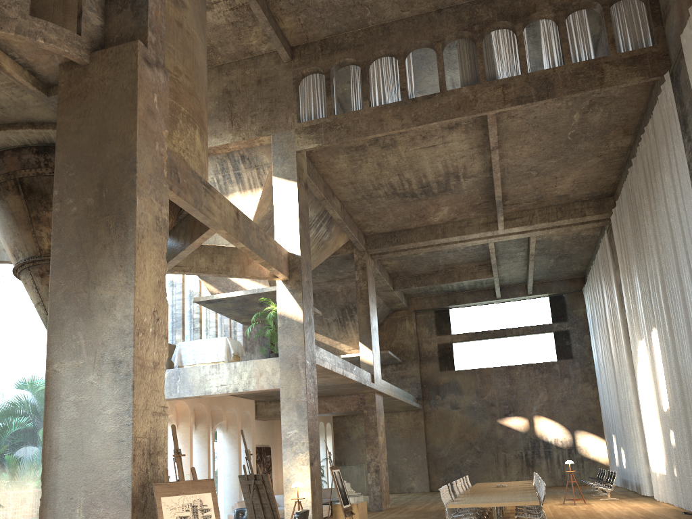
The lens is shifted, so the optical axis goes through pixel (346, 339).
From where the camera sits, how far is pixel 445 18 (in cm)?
1340

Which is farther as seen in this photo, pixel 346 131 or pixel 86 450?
pixel 346 131

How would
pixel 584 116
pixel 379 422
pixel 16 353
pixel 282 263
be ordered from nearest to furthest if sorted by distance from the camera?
1. pixel 282 263
2. pixel 584 116
3. pixel 379 422
4. pixel 16 353

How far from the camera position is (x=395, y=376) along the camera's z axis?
2906 cm

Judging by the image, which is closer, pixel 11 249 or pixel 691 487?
pixel 11 249

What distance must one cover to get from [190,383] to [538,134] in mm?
10524

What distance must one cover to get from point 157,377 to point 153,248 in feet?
4.71

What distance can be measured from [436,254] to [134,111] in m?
17.7

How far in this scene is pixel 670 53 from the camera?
1177 cm

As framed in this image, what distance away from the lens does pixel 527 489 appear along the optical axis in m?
13.7

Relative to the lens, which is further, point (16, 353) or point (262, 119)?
point (16, 353)

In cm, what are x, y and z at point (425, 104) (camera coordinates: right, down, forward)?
(176, -522, 1316)

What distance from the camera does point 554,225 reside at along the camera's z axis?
19480 mm

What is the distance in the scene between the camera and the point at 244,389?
13.6 metres

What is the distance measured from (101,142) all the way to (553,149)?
12.5 m

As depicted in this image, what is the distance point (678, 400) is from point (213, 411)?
12.4 meters

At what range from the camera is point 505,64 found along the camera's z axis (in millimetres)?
13152

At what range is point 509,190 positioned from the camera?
1797 cm

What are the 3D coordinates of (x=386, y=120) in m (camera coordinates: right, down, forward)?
(0.90, -4.93, 13.36)

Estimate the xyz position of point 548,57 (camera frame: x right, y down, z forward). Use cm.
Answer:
(440, -614, 1290)

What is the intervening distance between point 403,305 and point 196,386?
1624cm

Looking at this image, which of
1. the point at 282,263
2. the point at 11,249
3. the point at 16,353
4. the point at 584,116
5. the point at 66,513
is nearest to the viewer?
the point at 66,513

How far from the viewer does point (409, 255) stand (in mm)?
23230
